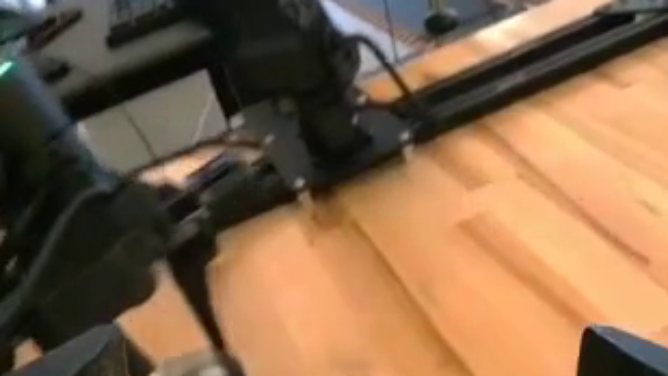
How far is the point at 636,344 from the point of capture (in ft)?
0.332

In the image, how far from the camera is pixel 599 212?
1.754 ft

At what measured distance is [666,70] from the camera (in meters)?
0.679

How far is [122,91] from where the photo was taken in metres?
0.965

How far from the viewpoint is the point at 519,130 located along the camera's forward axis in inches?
25.91

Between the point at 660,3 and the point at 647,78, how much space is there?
0.125 meters

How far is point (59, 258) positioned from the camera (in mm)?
291

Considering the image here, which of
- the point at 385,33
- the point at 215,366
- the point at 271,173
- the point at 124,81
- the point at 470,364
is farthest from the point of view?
the point at 385,33

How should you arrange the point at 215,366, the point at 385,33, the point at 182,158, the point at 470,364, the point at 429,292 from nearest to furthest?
1. the point at 215,366
2. the point at 470,364
3. the point at 429,292
4. the point at 182,158
5. the point at 385,33

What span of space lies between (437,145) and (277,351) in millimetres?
270

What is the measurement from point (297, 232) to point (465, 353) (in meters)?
0.214

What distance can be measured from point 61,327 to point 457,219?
0.349 m

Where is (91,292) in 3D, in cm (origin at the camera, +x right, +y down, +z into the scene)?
(-10.5, 4.5, 29.9)

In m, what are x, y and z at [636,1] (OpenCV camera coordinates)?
(0.317, -0.195, 0.771)

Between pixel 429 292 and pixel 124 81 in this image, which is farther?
pixel 124 81

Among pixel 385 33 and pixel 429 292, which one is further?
pixel 385 33

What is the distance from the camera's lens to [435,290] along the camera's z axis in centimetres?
51.0

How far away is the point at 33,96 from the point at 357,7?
3.313m

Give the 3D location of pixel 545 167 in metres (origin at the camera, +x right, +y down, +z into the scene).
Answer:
(0.175, -0.016, 0.601)

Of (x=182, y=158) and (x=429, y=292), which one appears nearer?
(x=429, y=292)

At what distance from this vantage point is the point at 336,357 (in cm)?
48.0

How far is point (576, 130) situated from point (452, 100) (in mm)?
130

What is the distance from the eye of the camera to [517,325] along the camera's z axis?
1.517ft
